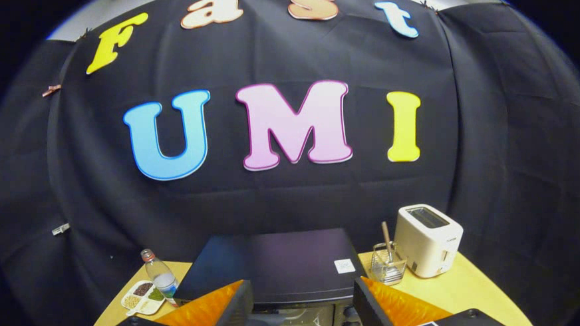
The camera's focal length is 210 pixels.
From the camera, how far is the wooden stick at (386, 233) in m?
Approximately 0.543m.

From where this photo was taken, how far away is the white slot toaster at (428, 240) in m?
Approximately 0.450m.

How far are the white slot toaster at (428, 240) and the wooden stick at (386, 233) from each other in m?
Approximately 0.129m.

Which is at less depth: the point at (388, 223) or the point at (128, 130)?
The point at (128, 130).

Say whether the black toaster oven at (277, 266) is located less than 0.2m from the camera that shot this.
No.

